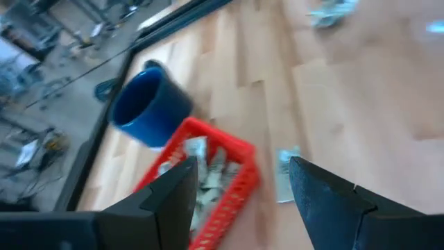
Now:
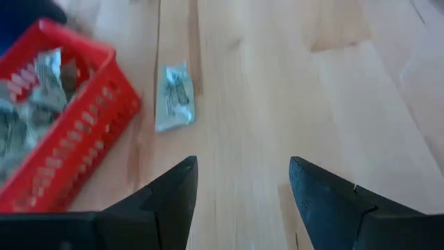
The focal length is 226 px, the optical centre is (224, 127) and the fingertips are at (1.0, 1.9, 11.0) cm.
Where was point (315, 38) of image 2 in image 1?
[419, 126]
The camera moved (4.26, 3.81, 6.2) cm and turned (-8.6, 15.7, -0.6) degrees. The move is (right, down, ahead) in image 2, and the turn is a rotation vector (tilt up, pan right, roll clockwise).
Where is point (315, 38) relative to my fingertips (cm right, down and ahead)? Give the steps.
In image 1: (419, 126)
Lens distortion: small
With the camera's turn undone = (419, 126) rotated by (8.6, -15.7, 0.6) degrees = (331, 96)
Shift in y = 96 - 38 = 58 px
Pixels from centre = 96 - 127 = -31 px
Depth = (focal length * move down - pixels from centre * move ahead) / shift = (226 * 3.81 - (-31) * 6.2) / 58 = (861.06 - (-192.2)) / 58 = 1053.26 / 58 = 18.2 cm
Right of the camera = (x - centre x) * depth / focal length = (315 - 224) * 18.2 / 226 = 7.3 cm
Down from the camera = (y - centre y) * depth / focal length = (38 - 127) * 18.2 / 226 = -7.2 cm
Offset = (right, down, depth) - fingertips = (7.3, -7.2, 18.2) - (1.0, 1.9, 11.0) = (6.3, -9.1, 7.2) cm
Between the fingers? no
